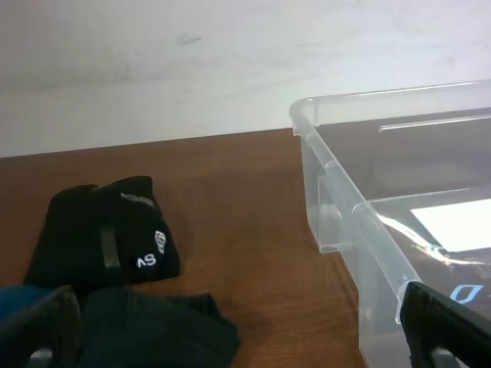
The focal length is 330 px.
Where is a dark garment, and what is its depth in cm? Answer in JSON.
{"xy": [104, 246], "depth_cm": 30.4}
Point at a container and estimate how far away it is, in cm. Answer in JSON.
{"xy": [437, 159], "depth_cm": 38.4}
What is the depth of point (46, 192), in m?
0.498
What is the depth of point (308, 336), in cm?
26.3
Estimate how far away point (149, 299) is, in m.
0.257
